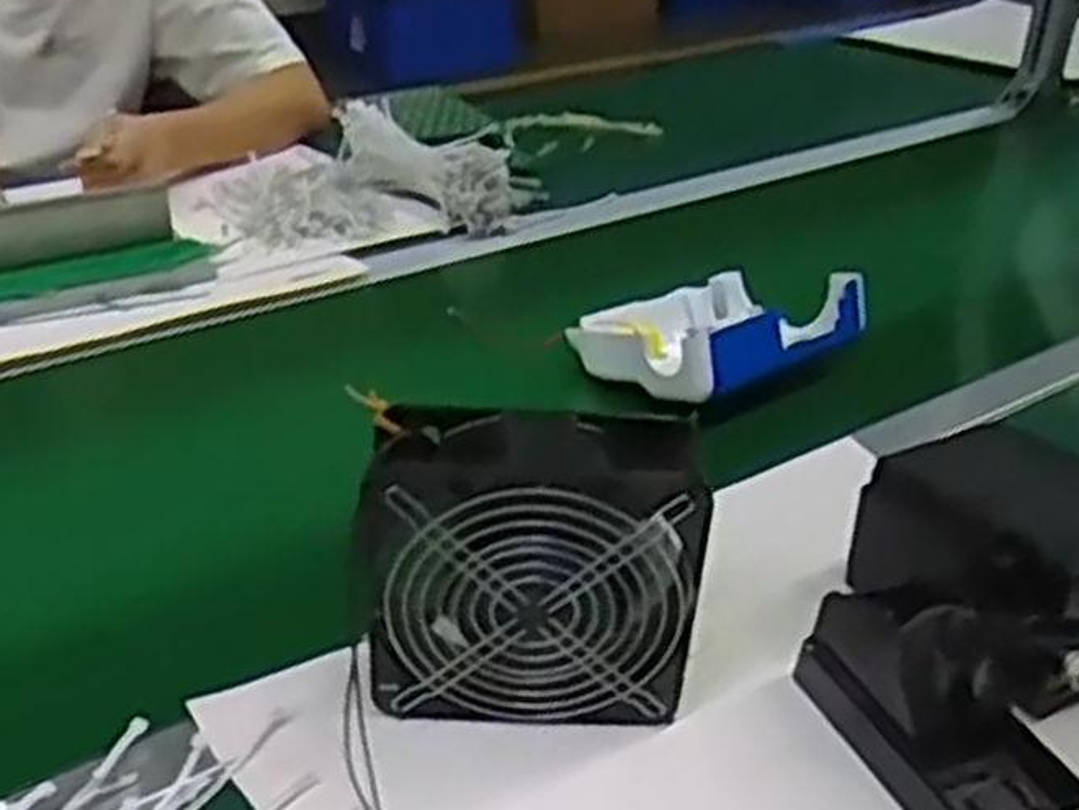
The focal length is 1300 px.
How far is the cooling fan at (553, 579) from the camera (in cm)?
62.4
